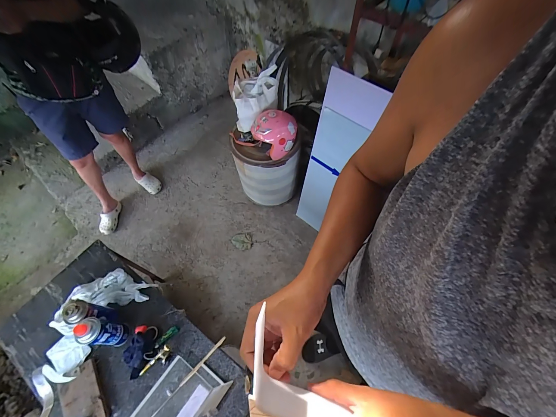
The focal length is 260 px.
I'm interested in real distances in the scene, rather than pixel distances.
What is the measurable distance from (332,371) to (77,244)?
164.8cm

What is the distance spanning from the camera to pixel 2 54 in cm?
91.1

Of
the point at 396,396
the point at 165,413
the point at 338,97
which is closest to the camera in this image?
the point at 396,396

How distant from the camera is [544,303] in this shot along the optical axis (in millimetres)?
188

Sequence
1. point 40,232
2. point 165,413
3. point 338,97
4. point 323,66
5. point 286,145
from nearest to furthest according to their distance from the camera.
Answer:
point 165,413 → point 338,97 → point 286,145 → point 323,66 → point 40,232

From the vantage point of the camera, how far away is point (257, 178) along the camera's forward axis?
140.2cm

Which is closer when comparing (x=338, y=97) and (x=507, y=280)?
(x=507, y=280)

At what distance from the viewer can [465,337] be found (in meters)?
0.263

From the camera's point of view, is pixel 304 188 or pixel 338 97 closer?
pixel 338 97

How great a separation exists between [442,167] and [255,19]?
208.7 cm

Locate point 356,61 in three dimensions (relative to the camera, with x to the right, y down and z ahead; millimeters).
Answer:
(419, -786, 1367)

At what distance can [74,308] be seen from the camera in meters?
0.704

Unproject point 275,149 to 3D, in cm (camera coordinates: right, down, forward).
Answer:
(-1.0, -28.7, 125.0)

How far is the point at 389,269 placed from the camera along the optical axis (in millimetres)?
326

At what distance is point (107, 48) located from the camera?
1057 millimetres

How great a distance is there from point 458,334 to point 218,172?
171.9 cm

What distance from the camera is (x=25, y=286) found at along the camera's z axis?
4.772 feet

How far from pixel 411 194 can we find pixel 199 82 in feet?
6.557

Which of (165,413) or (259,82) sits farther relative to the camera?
(259,82)

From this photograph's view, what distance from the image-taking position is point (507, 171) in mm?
197

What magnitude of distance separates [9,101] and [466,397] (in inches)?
114.73

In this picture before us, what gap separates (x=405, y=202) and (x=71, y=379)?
990mm

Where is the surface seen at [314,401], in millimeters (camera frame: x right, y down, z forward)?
(40, 211, 280)
